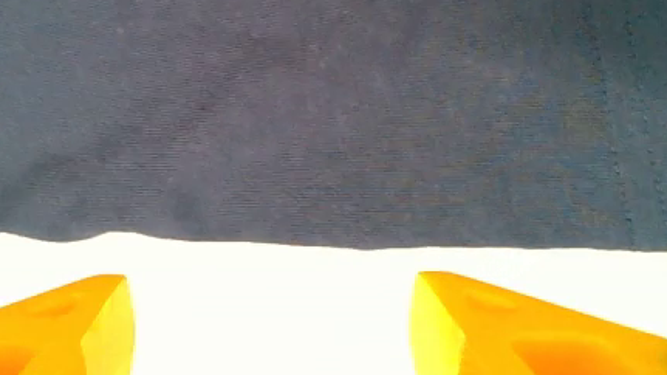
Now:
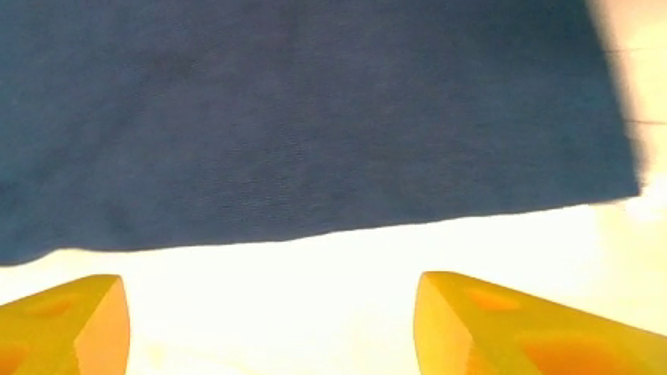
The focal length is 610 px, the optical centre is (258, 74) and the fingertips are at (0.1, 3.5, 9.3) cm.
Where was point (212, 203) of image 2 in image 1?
[278, 202]
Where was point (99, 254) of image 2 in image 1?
[160, 240]
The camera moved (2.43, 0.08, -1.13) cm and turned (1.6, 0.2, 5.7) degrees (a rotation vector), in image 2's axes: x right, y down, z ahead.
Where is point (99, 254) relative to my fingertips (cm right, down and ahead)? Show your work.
Same point in image 1: (160, 240)
Lens distortion: small
Without the rotation = (160, 240) rotated by (-1.6, -0.2, -5.7) degrees = (175, 268)
Parallax in x = 175 - 99 = 76 px
Pixels from centre = 175 - 258 = -83 px
Depth = (focal length * move right - pixels from centre * move ahead) / parallax = (610 * 2.43 - (-83) * (-1.13)) / 76 = (1482.3 - 93.79) / 76 = 1388.51 / 76 = 18.3 cm
Right of the camera = (x - centre x) * depth / focal length = (99 - 258) * 18.3 / 610 = -4.8 cm
Down from the camera = (y - centre y) * depth / focal length = (254 - 74) * 18.3 / 610 = 5.4 cm
Offset = (right, down, depth) - fingertips = (-4.8, 5.4, 18.3) - (0.1, 3.5, 9.3) = (-4.9, 1.9, 9.0) cm
Between the fingers? no
